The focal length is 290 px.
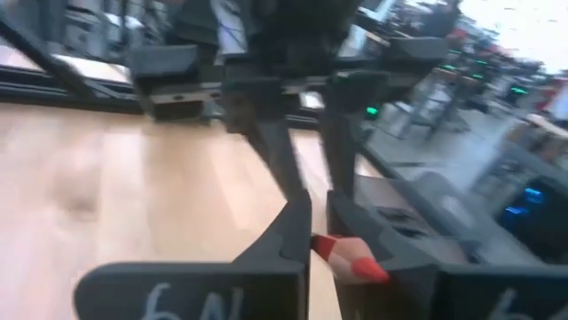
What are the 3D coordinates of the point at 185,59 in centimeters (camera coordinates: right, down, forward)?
(-5.0, -5.0, 14.6)

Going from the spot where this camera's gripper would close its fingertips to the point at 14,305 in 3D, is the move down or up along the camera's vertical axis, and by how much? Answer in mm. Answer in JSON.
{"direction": "down", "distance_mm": 91}

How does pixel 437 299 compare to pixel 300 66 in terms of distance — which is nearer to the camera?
pixel 437 299

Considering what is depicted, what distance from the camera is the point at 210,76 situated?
157 millimetres

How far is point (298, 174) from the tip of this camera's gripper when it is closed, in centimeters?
5.5

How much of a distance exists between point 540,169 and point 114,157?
10.739ft

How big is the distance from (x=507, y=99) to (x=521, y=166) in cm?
168.7

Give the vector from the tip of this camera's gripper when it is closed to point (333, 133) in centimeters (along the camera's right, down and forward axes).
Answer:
(2.1, -3.3, 7.2)

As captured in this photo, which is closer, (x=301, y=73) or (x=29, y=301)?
(x=301, y=73)

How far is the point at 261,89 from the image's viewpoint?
157 mm

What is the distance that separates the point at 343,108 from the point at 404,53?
0.176ft

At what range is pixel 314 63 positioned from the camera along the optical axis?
0.581 feet

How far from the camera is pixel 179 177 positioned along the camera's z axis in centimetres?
38.0

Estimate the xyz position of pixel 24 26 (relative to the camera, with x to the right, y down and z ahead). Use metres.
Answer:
(-0.320, -0.162, 0.354)

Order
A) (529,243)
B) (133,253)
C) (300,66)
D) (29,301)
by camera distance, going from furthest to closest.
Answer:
(529,243), (133,253), (29,301), (300,66)

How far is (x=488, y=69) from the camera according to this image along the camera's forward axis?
3.655m

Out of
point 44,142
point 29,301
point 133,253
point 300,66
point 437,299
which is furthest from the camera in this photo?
point 44,142

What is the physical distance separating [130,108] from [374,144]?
2810mm

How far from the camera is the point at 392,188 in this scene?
46.5cm

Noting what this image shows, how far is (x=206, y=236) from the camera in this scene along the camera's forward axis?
31.9 cm

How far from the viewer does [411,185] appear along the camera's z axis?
18.79 inches

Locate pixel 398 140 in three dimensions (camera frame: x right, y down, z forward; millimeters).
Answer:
(1346, -203, 3339)

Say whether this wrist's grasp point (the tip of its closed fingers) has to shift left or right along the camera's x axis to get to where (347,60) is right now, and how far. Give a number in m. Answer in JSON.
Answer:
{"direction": "right", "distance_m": 0.031}

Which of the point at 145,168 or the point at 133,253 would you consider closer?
the point at 133,253

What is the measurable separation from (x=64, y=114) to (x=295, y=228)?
1.503ft

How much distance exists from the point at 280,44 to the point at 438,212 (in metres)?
0.405

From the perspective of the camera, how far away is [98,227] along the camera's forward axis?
28.3cm
